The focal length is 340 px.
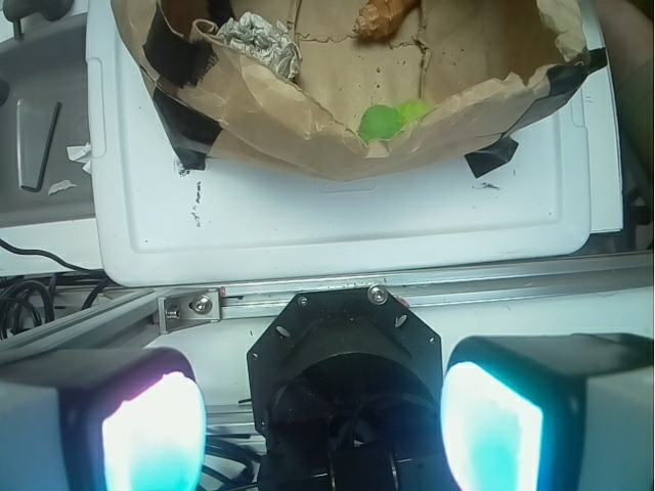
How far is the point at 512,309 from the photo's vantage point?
0.884 ft

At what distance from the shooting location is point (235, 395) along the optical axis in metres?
0.267

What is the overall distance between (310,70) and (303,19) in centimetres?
4.6

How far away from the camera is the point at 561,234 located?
0.271 meters

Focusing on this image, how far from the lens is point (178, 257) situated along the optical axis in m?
0.271

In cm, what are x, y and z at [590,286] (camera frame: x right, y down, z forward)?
(23.7, 3.1, 27.0)

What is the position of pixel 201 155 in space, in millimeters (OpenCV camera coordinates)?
(-87, -74, 264)

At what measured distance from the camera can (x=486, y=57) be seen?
0.903ft

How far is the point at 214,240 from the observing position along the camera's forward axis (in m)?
0.272

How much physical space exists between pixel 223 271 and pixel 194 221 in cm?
4.7

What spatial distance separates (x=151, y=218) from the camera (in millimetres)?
272

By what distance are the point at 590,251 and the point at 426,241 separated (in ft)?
0.480

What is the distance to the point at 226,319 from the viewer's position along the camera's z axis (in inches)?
10.62

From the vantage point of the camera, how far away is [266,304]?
0.266 m

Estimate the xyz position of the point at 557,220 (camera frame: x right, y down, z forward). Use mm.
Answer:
(207, -25, 272)

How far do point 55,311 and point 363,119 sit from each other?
0.307m

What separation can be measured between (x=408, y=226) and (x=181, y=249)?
18.4cm

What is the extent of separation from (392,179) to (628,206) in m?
0.216
